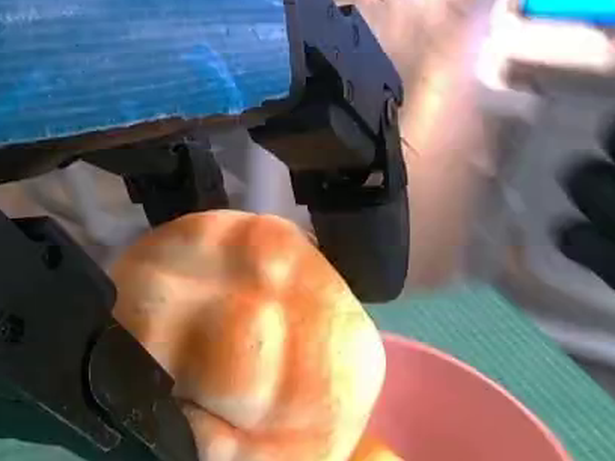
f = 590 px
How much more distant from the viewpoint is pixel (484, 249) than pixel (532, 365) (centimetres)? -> 61.7 cm
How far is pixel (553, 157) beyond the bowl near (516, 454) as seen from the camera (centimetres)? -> 68.0 cm
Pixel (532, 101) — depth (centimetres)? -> 95.2 cm
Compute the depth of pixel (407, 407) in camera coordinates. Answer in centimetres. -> 34.5 cm
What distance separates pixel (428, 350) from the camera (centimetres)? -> 34.3 cm
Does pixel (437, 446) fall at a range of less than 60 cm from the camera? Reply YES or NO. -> YES
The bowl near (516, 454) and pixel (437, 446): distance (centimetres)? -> 4.6 cm
